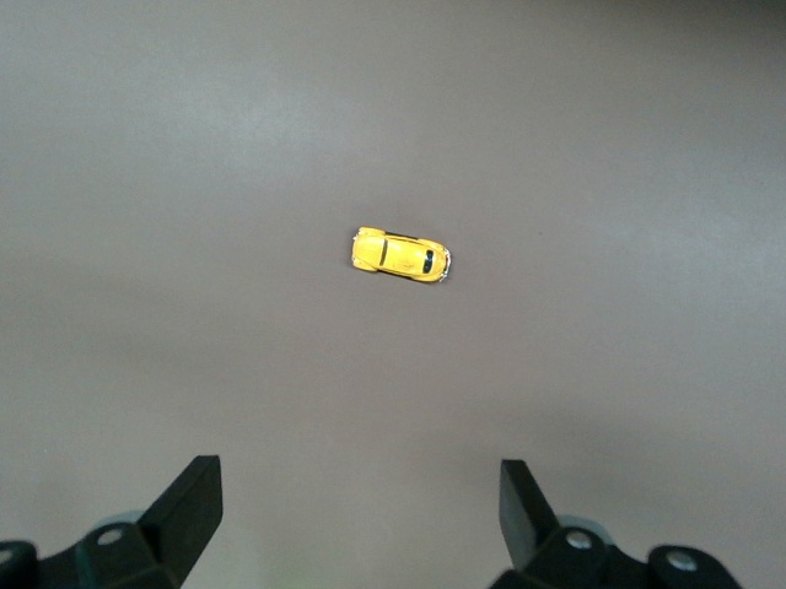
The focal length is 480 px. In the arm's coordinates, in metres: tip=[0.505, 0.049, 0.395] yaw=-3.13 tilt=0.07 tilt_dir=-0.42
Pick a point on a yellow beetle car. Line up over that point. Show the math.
Yellow beetle car: at (415, 258)
Going straight down, the gripper lands at: (406, 318)
Offset right in the picture ≈ 0.012 m
Offset up in the picture ≈ 0.070 m
Picture right, in the arm's axes = (cos(yaw), sin(yaw)) = (cos(-3.13), sin(-3.13)) = (-1.000, -0.012)
Picture up, in the arm's axes = (-sin(yaw), cos(yaw)) = (0.012, -1.000)
Move = offset right × picture right + offset up × picture up = 0.012 × (-1.000, -0.012) + 0.070 × (0.012, -1.000) = (-0.011, -0.070) m
Goal = tip + move = (0.505, 0.049) + (-0.011, -0.070) = (0.494, -0.021) m
Length of the move = √((-0.011)² + (-0.070)²) = 0.071 m
Lined up before the move (within 0.02 m)? 0.071 ≥ 0.02, so no
